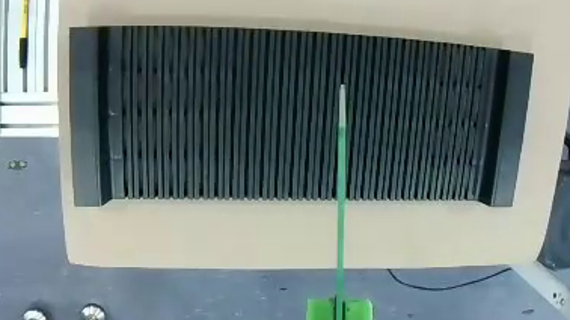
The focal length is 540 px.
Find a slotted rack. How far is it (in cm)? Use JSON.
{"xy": [300, 120], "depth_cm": 55.2}
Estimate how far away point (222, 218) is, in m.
0.584
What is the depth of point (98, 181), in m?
0.505
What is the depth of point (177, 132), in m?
0.532
